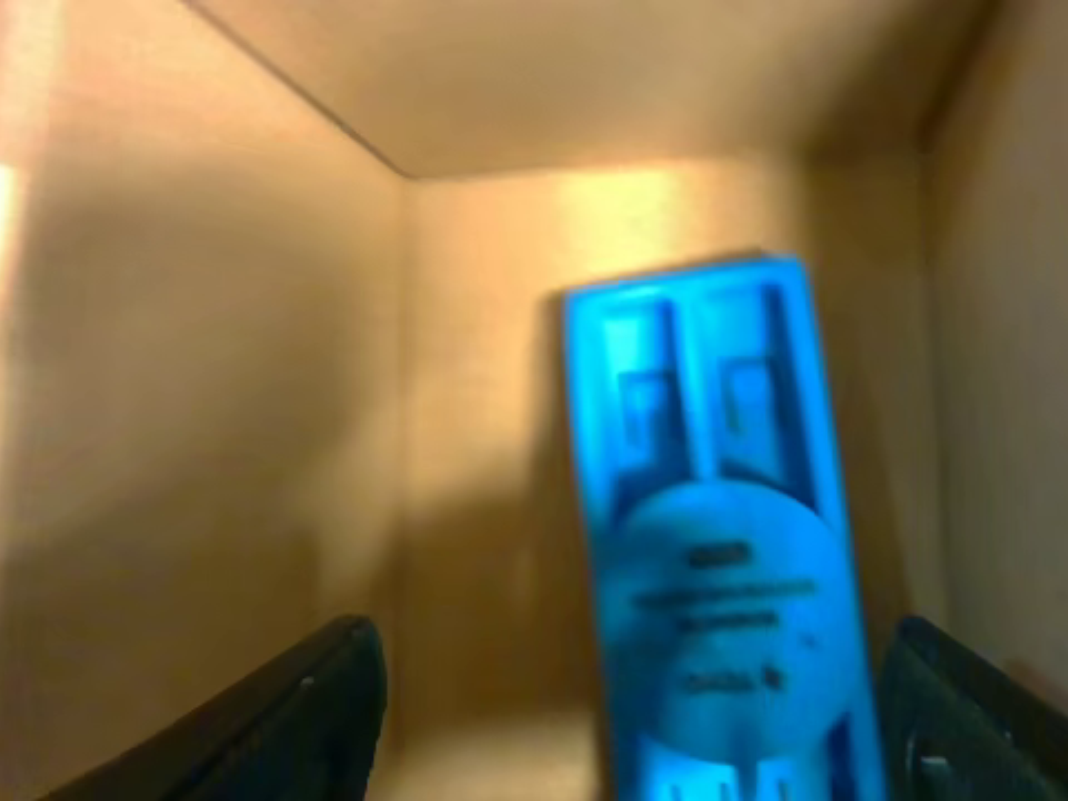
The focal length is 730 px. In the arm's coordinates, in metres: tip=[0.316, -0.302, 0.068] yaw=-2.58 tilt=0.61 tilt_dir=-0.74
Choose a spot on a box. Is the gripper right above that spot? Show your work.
Box: pixel (319, 185)
Where the gripper would land: (659, 610)
Offset right in the image: about -0.073 m
Offset up in the image: about 0.086 m
Image right, in the arm's axes = (cos(yaw), sin(yaw)) = (cos(-2.58), sin(-2.58)) = (-0.846, -0.533)
Image up, in the arm's axes = (-sin(yaw), cos(yaw)) = (0.533, -0.846)
Move = offset right * image right + offset up * image up = -0.073 * (-0.846, -0.533) + 0.086 * (0.533, -0.846) = (0.108, -0.034) m
Target = tip + move = (0.316, -0.302) + (0.108, -0.034) = (0.424, -0.336) m
Distance to move = sqrt(0.108^2 + (-0.034)^2) = 0.113 m
Lined up (within 0.02 m)? 0.113 >= 0.02, so no
